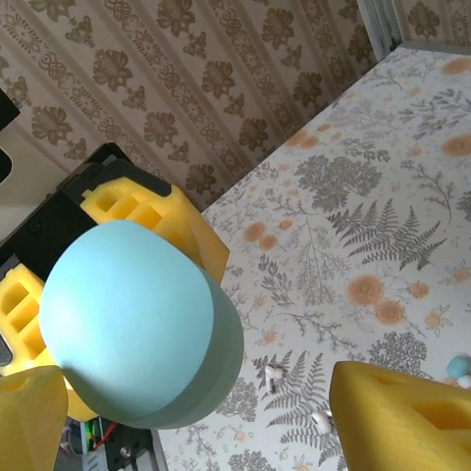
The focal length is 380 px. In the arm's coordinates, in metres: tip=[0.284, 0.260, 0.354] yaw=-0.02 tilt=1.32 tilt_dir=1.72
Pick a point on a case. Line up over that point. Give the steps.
Case: at (137, 324)
Going straight down, the gripper lands at: (199, 381)
Error right in the picture ≈ 0.000 m
Error up in the picture ≈ 0.003 m
Picture right, in the arm's axes = (cos(yaw), sin(yaw)) = (cos(-0.02), sin(-0.02)) = (1.000, -0.020)
Picture up, in the arm's axes = (-sin(yaw), cos(yaw)) = (0.020, 1.000)
Move = error right × picture right + error up × picture up = 0.000 × (1.000, -0.020) + 0.003 × (0.020, 1.000) = (0.000, 0.003) m
Target = tip + move = (0.284, 0.260) + (0.000, 0.003) = (0.284, 0.263) m
Distance to move = √(0.000² + 0.003²) = 0.003 m
Lined up to begin with (within 0.02 m)? 0.003 < 0.02, so yes
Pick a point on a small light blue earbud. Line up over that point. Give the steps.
Small light blue earbud: at (461, 368)
Going straight down, the gripper lands at: (199, 381)
Error right in the picture ≈ 0.075 m
Error up in the picture ≈ 0.128 m
Picture right, in the arm's axes = (cos(yaw), sin(yaw)) = (cos(-0.02), sin(-0.02)) = (1.000, -0.020)
Picture up, in the arm's axes = (-sin(yaw), cos(yaw)) = (0.020, 1.000)
Move = error right × picture right + error up × picture up = 0.075 × (1.000, -0.020) + 0.128 × (0.020, 1.000) = (0.078, 0.127) m
Target = tip + move = (0.284, 0.260) + (0.078, 0.127) = (0.362, 0.387) m
Distance to move = √(0.078² + 0.127²) = 0.149 m
Lined up to begin with (within 0.02 m)? 0.149 ≥ 0.02, so no
